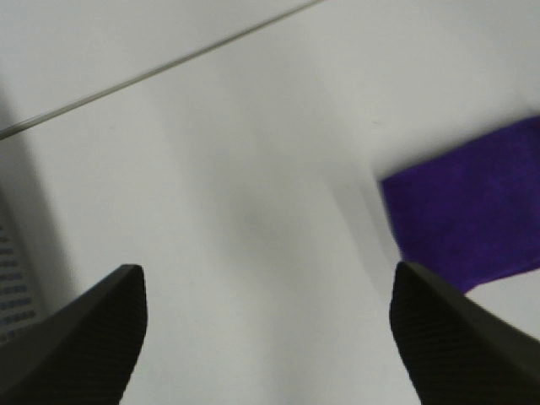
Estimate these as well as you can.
Which is farther away in this picture, the towel located at (468, 223) or the surface at (67, 314)?
The towel located at (468, 223).
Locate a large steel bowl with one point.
No large steel bowl visible.
